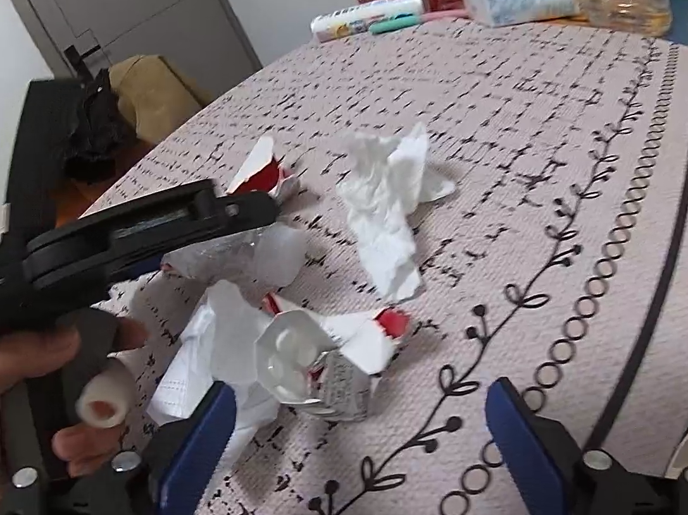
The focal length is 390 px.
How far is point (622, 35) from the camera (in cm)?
29.7
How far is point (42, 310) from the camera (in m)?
0.115
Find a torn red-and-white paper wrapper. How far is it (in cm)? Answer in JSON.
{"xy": [261, 171], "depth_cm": 26.3}
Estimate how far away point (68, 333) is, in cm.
13.0
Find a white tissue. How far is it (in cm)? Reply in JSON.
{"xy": [388, 180], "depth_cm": 18.6}
